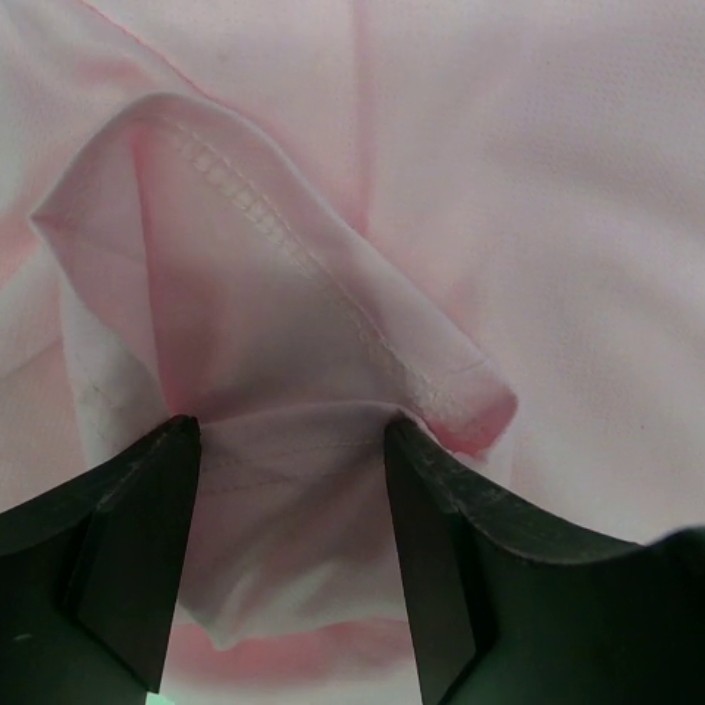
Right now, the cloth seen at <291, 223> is 5 centimeters from the gripper tips.
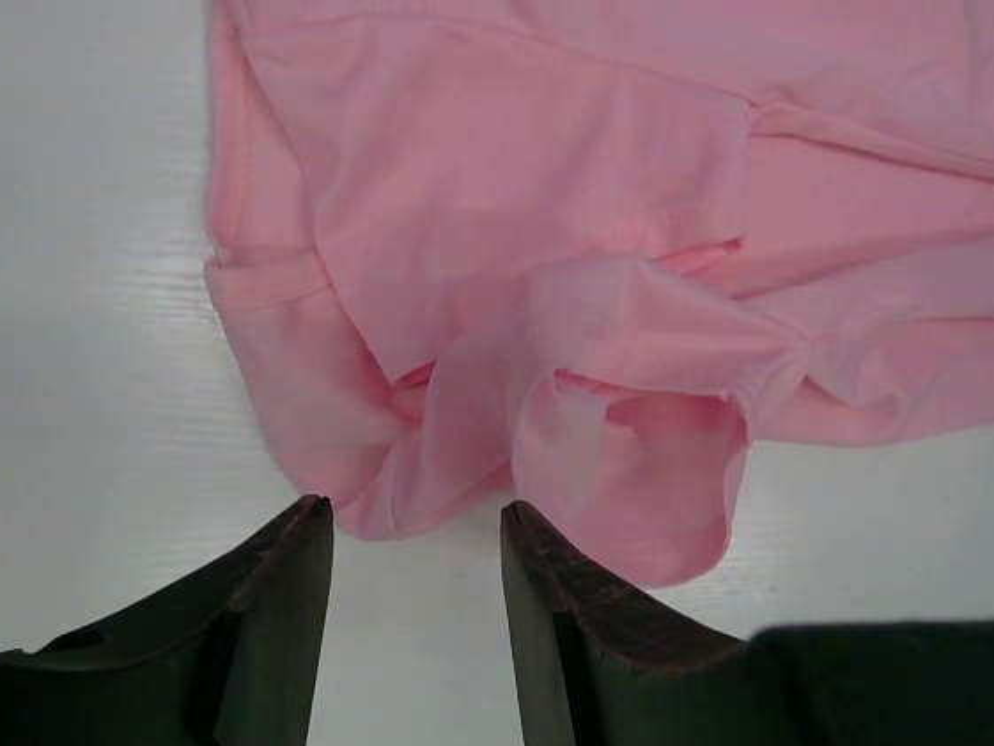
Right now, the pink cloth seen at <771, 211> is 19 centimeters from the gripper tips.
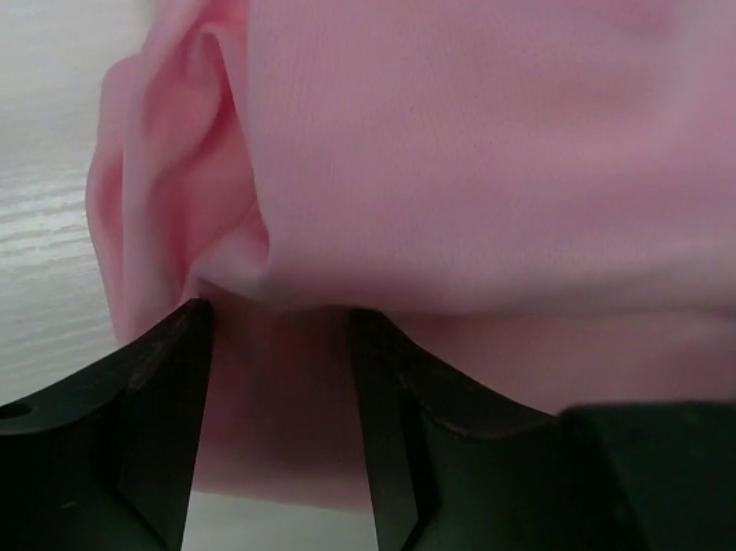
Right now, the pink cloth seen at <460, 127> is 7 centimeters from the gripper tips.
